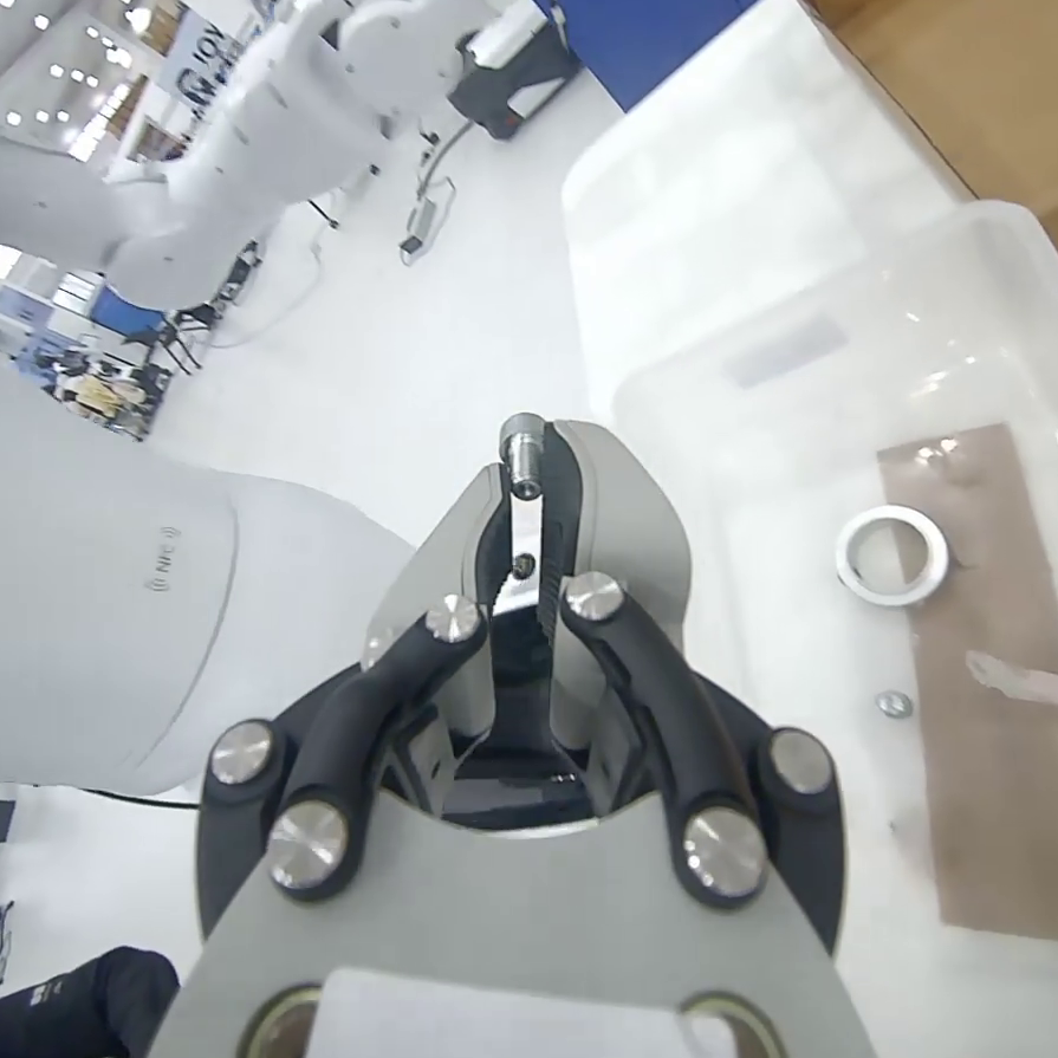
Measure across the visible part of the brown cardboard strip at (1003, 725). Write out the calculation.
Actual size ≈ 21.7 cm
Edges: (964, 431), (1032, 936)
Size in pixels = √((1032 - 964)² + (936 - 431)²) = 510 px
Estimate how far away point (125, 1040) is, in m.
0.62
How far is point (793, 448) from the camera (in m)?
0.34
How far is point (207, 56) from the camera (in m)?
4.11
